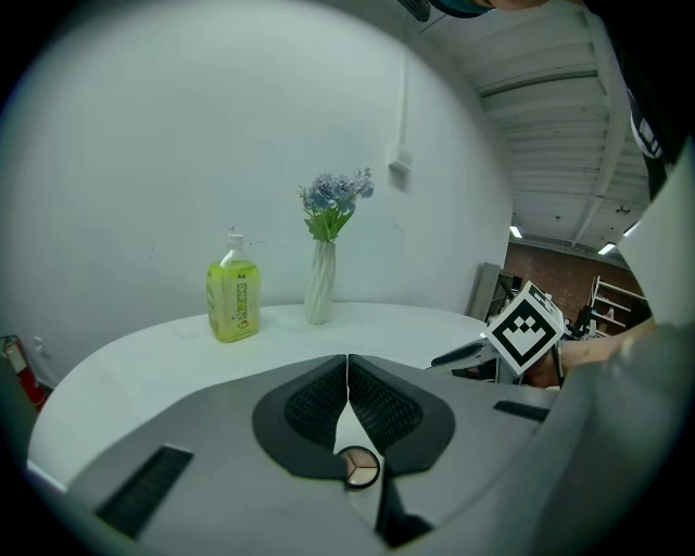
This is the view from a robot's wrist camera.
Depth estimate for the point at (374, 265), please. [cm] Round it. 64 cm
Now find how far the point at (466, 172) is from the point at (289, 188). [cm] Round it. 107 cm
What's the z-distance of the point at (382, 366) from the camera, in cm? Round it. 9 cm
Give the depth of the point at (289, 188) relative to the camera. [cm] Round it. 44 cm
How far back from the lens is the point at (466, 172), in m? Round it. 0.81 m
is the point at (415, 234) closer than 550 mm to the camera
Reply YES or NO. NO
